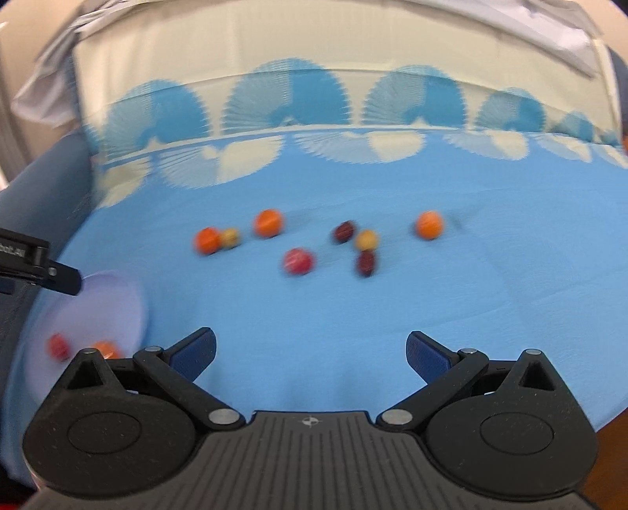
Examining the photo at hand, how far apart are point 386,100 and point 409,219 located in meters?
0.36

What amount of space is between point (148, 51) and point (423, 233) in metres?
0.66

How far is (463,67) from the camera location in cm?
51.8

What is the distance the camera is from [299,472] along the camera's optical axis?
42 millimetres

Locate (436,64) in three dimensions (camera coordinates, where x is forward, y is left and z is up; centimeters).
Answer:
(51.9, -28.7, 46.1)

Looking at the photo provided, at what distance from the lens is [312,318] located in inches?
11.51

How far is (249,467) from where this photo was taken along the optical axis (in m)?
0.04

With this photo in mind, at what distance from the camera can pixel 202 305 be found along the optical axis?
0.32 meters

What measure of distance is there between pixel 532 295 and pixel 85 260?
656 millimetres

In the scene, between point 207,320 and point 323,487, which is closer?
point 323,487

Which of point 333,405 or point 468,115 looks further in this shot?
point 468,115

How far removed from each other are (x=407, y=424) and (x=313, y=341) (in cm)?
22.3

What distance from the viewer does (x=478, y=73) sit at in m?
0.52

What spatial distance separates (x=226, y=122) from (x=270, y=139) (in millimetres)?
106

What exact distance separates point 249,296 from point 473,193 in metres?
0.38

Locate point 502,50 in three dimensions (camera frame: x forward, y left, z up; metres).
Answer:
(0.481, -0.491, 0.547)

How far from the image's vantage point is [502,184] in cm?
43.4

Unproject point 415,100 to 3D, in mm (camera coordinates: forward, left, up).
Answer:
(572, -238, 377)

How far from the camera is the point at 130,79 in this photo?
1.513ft

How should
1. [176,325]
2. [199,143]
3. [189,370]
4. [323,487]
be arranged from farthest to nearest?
[199,143] → [176,325] → [189,370] → [323,487]

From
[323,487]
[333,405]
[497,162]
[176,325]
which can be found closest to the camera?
[323,487]

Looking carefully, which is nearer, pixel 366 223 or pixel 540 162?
pixel 366 223

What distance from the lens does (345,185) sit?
0.46m
